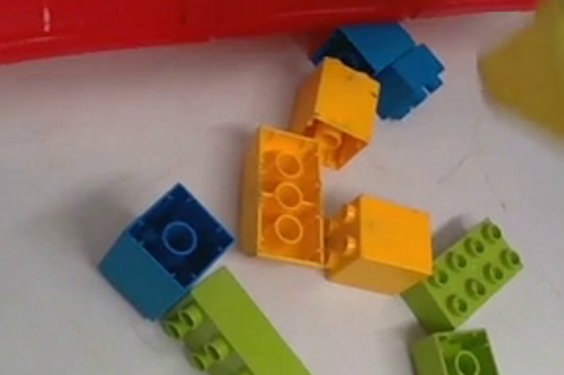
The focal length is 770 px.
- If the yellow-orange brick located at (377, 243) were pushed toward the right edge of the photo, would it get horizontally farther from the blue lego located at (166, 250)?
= yes
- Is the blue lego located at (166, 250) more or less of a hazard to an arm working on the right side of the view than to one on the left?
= less
